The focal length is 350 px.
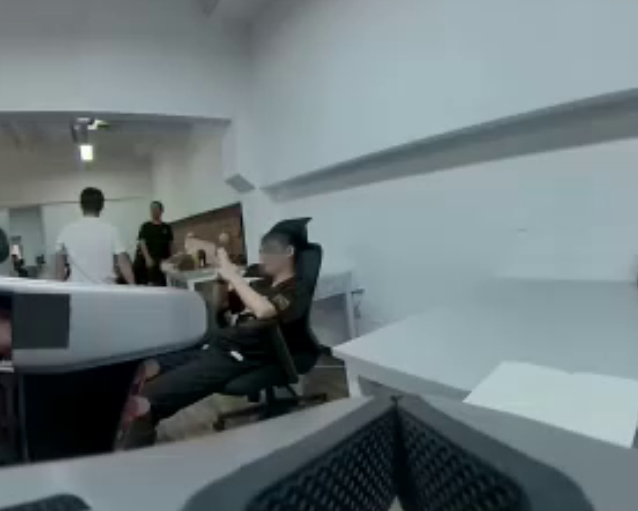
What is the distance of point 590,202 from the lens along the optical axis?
1114mm

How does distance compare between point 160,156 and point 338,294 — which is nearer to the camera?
point 338,294

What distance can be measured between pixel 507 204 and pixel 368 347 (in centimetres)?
98.9

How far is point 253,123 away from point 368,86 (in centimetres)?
153.8

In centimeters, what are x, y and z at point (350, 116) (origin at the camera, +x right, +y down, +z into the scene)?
(16.8, -83.8, 203.2)

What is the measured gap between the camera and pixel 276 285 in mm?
1889

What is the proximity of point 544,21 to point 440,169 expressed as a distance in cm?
87.8

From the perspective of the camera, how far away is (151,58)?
256.6 centimetres

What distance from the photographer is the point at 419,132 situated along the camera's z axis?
161.8 cm

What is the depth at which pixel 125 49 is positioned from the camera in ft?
8.024

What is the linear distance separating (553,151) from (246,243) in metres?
2.894

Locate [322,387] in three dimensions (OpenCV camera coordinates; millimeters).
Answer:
(6, 840, 2220)

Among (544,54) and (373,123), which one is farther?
(373,123)

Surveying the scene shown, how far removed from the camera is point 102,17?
2.320 meters

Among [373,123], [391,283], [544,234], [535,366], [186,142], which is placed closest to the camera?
[535,366]

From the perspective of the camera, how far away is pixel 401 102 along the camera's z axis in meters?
1.690

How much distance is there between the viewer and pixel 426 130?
1.579 metres
